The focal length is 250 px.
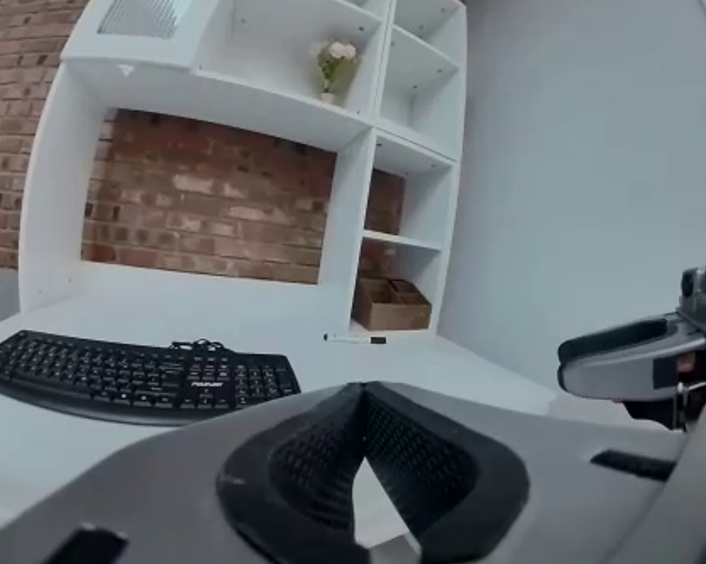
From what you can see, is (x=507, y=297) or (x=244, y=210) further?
(x=507, y=297)

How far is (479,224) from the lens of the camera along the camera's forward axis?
95.4cm

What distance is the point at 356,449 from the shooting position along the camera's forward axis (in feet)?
0.333

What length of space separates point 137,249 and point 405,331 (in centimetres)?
79.8

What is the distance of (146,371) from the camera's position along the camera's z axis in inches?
10.77

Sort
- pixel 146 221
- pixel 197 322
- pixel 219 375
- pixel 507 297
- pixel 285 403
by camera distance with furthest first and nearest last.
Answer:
pixel 507 297, pixel 146 221, pixel 197 322, pixel 219 375, pixel 285 403

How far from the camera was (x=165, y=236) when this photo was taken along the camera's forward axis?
2.114ft

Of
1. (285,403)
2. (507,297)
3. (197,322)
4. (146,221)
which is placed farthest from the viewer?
(507,297)

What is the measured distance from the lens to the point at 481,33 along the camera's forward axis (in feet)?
2.831

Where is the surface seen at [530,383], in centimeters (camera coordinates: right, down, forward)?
(36.3, 21.7, 45.1)

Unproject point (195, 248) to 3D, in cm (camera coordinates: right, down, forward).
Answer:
(-46.8, -9.4, 68.8)

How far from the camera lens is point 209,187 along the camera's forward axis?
2.198ft

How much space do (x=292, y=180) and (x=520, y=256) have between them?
823 millimetres

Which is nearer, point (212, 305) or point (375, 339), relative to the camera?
point (375, 339)

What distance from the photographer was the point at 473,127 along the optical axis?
971 mm

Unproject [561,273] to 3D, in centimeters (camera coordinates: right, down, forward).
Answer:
(65.1, -1.5, 66.9)

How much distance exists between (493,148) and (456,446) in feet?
3.783

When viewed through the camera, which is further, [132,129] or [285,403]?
[132,129]

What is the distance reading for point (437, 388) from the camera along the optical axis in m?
0.416

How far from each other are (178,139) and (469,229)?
110.1 centimetres

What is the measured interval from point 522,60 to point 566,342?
1.214 meters

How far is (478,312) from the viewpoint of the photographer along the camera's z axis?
3.099 feet

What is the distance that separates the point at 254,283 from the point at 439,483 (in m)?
0.716
